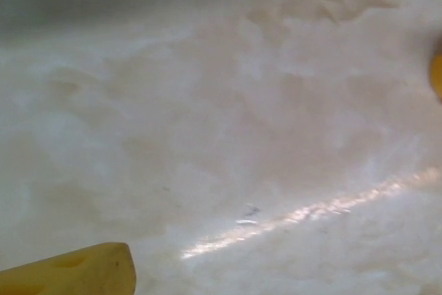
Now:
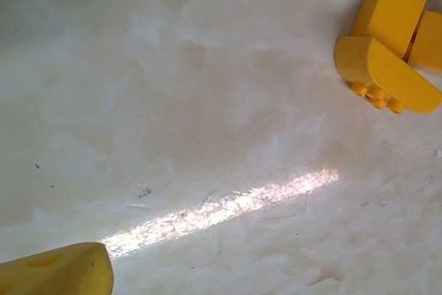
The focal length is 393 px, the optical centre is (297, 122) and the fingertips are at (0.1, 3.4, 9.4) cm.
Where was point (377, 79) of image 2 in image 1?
out of view
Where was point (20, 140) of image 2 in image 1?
[153, 168]
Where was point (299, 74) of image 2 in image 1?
[393, 96]
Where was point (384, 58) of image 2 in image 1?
out of view
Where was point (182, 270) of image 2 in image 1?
[287, 281]
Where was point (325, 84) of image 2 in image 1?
[420, 104]
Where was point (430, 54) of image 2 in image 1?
out of view
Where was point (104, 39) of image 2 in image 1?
[215, 79]
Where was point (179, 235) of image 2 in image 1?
[284, 249]
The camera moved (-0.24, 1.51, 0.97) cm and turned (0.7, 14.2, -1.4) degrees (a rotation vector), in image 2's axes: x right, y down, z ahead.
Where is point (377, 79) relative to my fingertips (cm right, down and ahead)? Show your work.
Same point in image 1: out of view, so can't triangulate
Estimated depth ≈ 20.1 cm
Right of the camera = (x − centre x) × depth / focal length = (377 − 297) × 20.1 / 393 = 4.1 cm
Down from the camera = (y − centre y) × depth / focal length = (79 − 122) × 20.1 / 393 = -2.2 cm
Offset = (right, down, depth) − fingertips = (4.1, -2.2, 20.1) − (0.1, 3.4, 9.4) = (4.0, -5.6, 10.7) cm
Between the fingers? no
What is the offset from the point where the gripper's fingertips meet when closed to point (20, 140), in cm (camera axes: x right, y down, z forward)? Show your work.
Same point in image 1: (153, 168)
Lens distortion: small
Without the rotation = (153, 168) rotated by (-0.7, -14.2, 1.4) degrees = (27, 174)
Parallax in y = 174 − 140 = 34 px
Pixels from centre = 174 − 122 = 52 px
Depth = (focal length × move down − pixels from centre × move ahead) / parallax = (393 × 1.51 − 52 × 0.97) / 34 = (593.43 − 50.44) / 34 = 542.99 / 34 = 16.0 cm
Right of the camera = (x − centre x) × depth / focal length = (20 − 297) × 16.0 / 393 = -11.3 cm
Down from the camera = (y − centre y) × depth / focal length = (140 − 122) × 16.0 / 393 = 0.7 cm
Offset = (right, down, depth) − fingertips = (-11.3, 0.7, 16.0) − (0.1, 3.4, 9.4) = (-11.4, -2.7, 6.6) cm
Between the fingers? no
